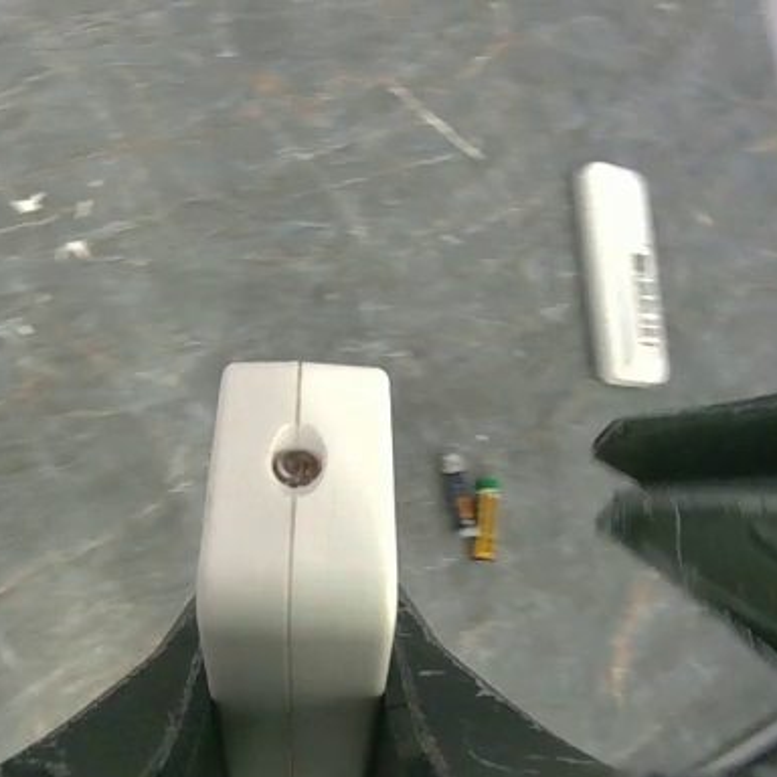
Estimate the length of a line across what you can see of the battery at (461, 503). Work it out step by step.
Actual size: about 4.4 cm
Opposite edges: (451, 451), (468, 536)
Size in the image = sqrt((468 - 451)^2 + (536 - 451)^2) = 87 px
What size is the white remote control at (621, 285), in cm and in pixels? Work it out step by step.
Actual size: about 13.2 cm
Opposite edges: (606, 165), (634, 386)
Size in the image = sqrt((634 - 606)^2 + (386 - 165)^2) = 223 px
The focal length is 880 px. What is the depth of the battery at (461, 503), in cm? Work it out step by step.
Depth = focal length * actual size / size in the image = 880 * 4.4 / 87 = 44.5 cm
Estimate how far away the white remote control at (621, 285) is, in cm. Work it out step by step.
Depth = focal length * actual size / size in the image = 880 * 13.2 / 223 = 52.1 cm
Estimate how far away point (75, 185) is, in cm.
35.7
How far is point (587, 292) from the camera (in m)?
0.512
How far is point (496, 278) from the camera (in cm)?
47.7
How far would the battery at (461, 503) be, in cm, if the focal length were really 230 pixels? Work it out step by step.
Depth = focal length * actual size / size in the image = 230 * 4.4 / 87 = 11.6 cm
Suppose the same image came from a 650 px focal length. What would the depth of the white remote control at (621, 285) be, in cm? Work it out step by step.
Depth = focal length * actual size / size in the image = 650 * 13.2 / 223 = 38.5 cm
